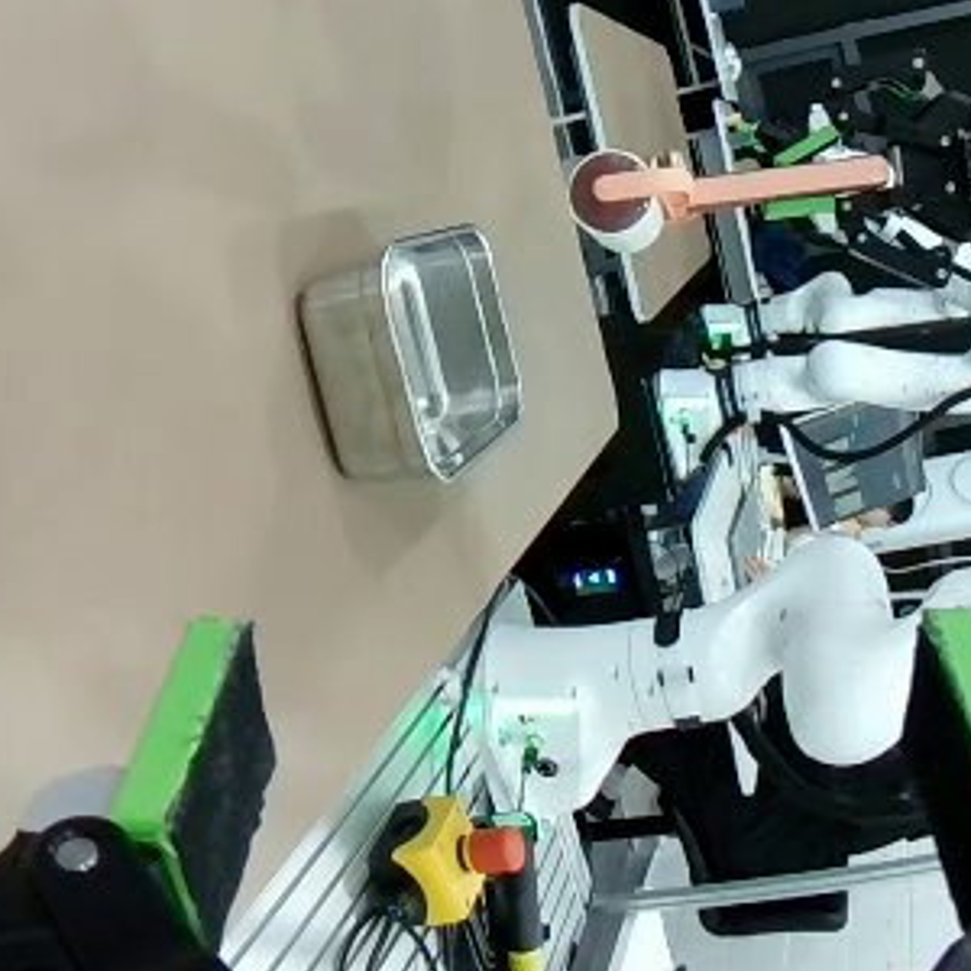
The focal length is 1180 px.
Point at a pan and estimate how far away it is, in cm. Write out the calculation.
Position in the image: (419, 351)
Edge pixels: (385, 249), (439, 479)
Size in pixels = sqrt((439 - 385)^2 + (479 - 249)^2) = 236 px
Real size ≈ 11.7 cm
Depth = focal length * real size / size in pixels = 1180 * 11.7 / 236 = 58.5 cm
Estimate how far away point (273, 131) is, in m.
0.602
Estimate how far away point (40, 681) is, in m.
0.350
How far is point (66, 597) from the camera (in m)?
0.373
